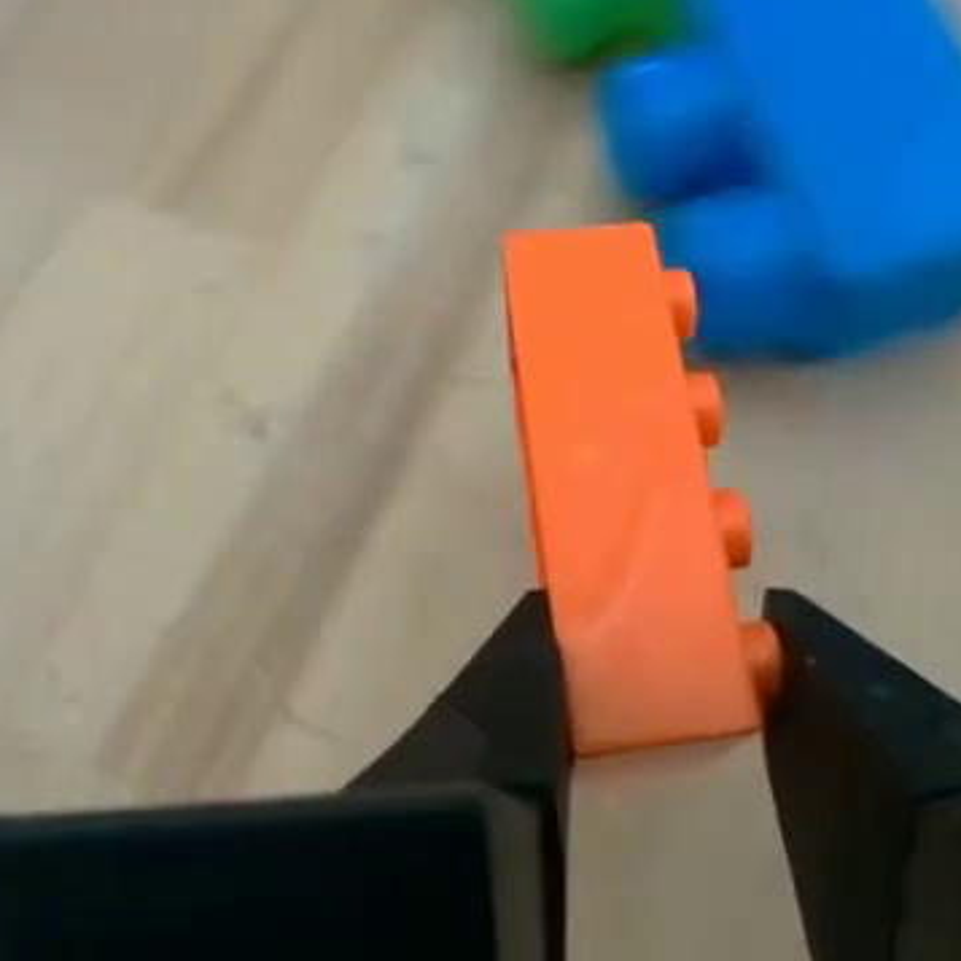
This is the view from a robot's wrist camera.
### Which side of the chunky blue two-knob block seen at x=822, y=154 is the inner side, facing the orange block seen at x=642, y=534, in the image, left or right?
(A) right
(B) left
B

### Rotate the picture so its right edge becomes the top. Is the orange block seen at x=642, y=534 now below or above the chunky blue two-knob block seen at x=822, y=154?
(A) below
(B) above
A

### Moving straight at a fixed speed, which of the chunky blue two-knob block seen at x=822, y=154 or the orange block seen at x=642, y=534 would take the camera more seconds to touch?
(A) the chunky blue two-knob block
(B) the orange block
A

### Towing the orange block seen at x=642, y=534 and the chunky blue two-knob block seen at x=822, y=154 away from the lens together, is the chunky blue two-knob block seen at x=822, y=154 the trailing one?
(A) no
(B) yes
A

